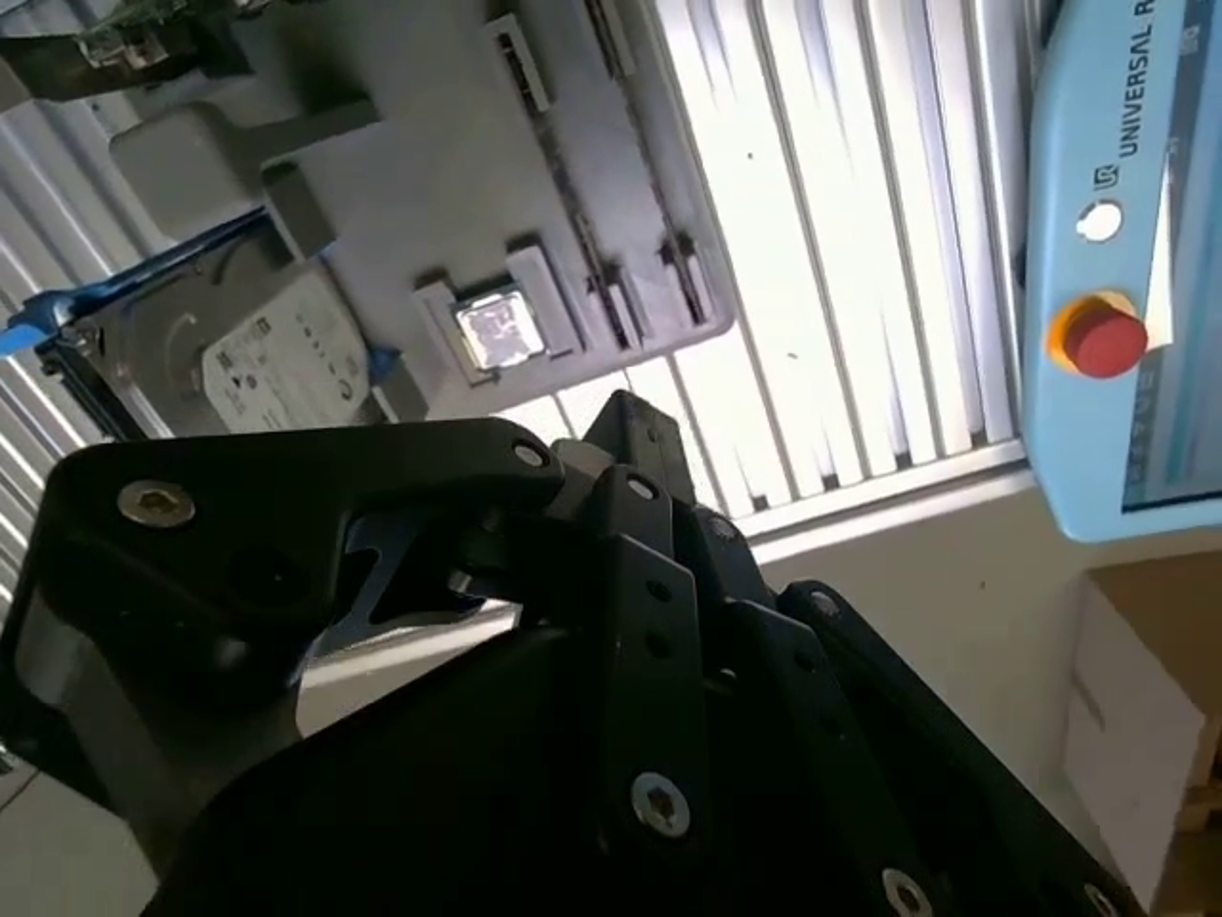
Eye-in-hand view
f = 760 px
- Which is nearer in depth, the ram or the pale blue teach pendant? Reply in plain English.
- The ram is closest.
- How broad is the red button? Reply in plain English.
- The red button: about 0.031 m.
- From this vantage point, how far off is the red button? Reply in plain English.
- Roughly 0.312 m from the viewpoint.
